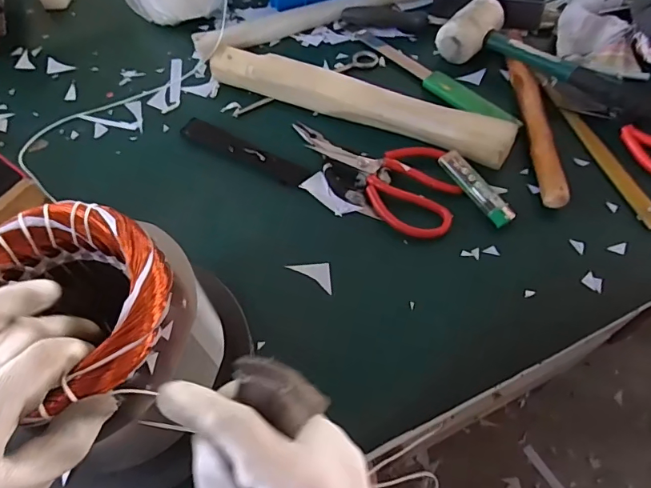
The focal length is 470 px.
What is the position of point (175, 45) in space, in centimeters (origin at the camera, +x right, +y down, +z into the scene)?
(-19.3, -25.4, 59.8)

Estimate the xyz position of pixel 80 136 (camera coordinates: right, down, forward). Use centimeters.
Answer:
(-27.6, -12.1, 51.8)

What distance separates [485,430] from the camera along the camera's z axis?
1004mm

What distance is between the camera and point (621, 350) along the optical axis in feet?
3.622

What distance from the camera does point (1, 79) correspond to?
0.571m

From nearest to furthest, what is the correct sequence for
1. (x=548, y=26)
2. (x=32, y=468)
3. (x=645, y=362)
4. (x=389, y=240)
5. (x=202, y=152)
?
1. (x=32, y=468)
2. (x=389, y=240)
3. (x=202, y=152)
4. (x=548, y=26)
5. (x=645, y=362)

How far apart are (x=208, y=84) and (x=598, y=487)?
3.333 ft

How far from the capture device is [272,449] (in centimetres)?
18.8

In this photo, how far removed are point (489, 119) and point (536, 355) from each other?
0.736 feet

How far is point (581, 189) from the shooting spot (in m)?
0.454

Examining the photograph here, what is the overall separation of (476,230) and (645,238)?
0.463 ft

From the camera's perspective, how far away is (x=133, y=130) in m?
0.519

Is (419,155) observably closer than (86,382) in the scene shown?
No

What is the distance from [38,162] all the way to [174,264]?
12.96 inches

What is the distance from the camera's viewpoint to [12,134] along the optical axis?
1.734ft

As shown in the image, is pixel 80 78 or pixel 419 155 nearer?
pixel 419 155

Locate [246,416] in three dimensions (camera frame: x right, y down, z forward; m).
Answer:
(-0.034, 0.073, 0.195)

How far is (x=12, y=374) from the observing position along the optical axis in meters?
0.199

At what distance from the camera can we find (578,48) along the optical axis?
1.760 ft

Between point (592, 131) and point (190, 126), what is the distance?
415mm

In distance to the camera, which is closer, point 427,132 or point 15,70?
point 427,132

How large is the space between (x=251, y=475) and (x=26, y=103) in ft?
1.852

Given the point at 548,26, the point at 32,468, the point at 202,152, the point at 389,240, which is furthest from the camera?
the point at 548,26
